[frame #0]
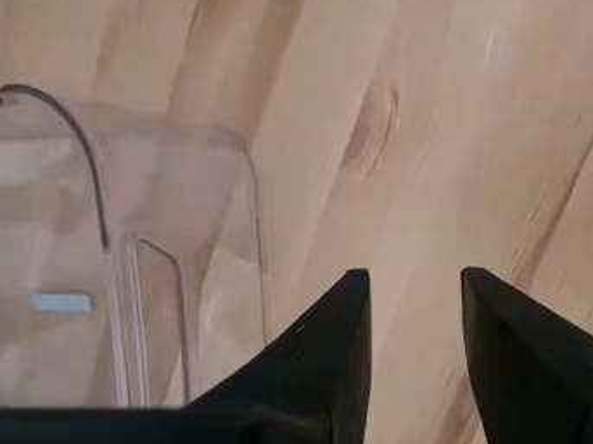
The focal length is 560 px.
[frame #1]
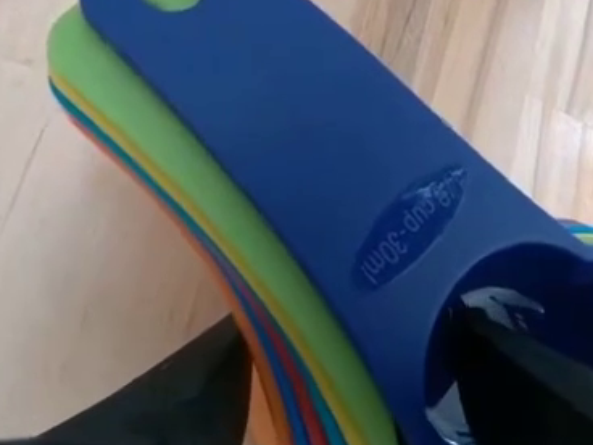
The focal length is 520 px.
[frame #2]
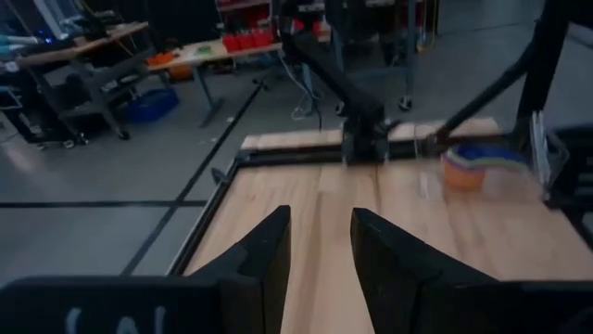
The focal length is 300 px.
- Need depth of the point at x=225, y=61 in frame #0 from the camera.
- Roughly 26.1 cm.
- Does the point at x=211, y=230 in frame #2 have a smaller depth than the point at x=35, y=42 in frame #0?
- No.
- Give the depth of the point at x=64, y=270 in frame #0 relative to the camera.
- Roughly 32.0 cm.
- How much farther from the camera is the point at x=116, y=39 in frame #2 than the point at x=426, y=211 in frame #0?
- 316.5 cm.
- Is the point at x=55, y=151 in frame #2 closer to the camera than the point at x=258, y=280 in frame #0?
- No.
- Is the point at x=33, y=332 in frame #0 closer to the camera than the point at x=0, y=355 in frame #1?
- No.
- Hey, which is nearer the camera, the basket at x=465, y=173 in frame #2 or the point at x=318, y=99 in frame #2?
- The basket at x=465, y=173 in frame #2.
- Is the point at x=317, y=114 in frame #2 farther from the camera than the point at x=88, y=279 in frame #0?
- Yes.
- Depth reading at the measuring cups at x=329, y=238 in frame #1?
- Roughly 7.5 cm.
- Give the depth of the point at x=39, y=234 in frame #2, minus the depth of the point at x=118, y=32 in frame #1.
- 222.2 cm.
